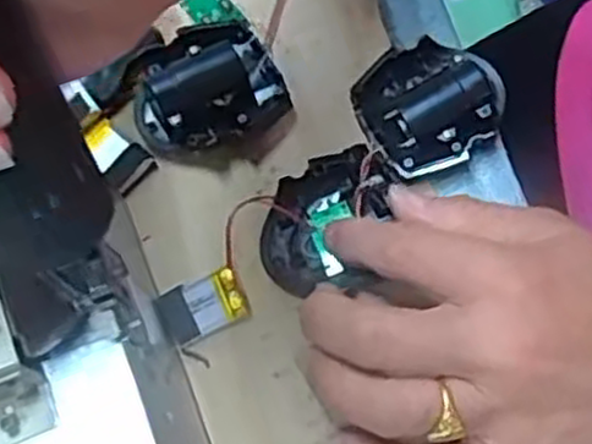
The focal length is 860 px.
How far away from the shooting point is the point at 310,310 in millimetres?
300

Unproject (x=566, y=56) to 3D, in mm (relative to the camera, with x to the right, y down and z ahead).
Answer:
(158, -97, 485)

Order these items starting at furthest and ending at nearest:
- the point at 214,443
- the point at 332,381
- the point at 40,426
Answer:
the point at 214,443 > the point at 332,381 > the point at 40,426

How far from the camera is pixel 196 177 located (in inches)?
14.30

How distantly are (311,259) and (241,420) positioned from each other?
0.214ft

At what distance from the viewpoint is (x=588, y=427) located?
0.280 metres

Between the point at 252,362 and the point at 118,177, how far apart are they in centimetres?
9.2

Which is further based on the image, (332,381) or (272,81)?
(272,81)

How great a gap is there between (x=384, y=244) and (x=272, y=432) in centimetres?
8.6

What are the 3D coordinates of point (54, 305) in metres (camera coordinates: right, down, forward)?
(-0.070, 0.024, 0.266)

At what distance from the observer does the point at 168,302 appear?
1.104 feet

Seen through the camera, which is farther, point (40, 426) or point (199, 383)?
point (199, 383)

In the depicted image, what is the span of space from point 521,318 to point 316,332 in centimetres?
7.1

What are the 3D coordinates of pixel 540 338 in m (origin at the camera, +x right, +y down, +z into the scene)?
(0.078, 0.037, 0.268)

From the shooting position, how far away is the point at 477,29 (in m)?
1.166

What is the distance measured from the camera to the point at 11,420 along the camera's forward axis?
258 millimetres

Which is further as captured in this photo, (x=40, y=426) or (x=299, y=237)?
(x=299, y=237)

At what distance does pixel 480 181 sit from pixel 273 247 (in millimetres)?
88

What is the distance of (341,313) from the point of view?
0.940 feet

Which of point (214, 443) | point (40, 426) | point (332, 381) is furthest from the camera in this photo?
point (214, 443)

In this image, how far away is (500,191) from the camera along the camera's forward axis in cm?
34.3

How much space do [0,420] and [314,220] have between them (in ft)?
0.443

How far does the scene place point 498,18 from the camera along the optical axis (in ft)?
3.837
